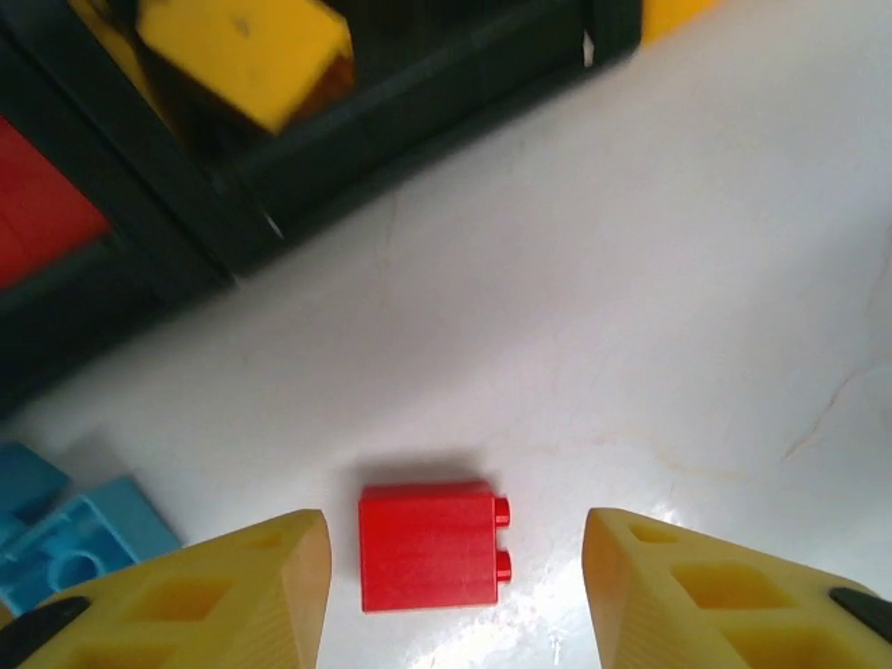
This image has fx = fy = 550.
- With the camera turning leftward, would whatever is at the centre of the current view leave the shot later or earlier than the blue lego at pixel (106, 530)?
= earlier
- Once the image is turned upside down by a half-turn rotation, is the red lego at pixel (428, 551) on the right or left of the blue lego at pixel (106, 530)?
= left
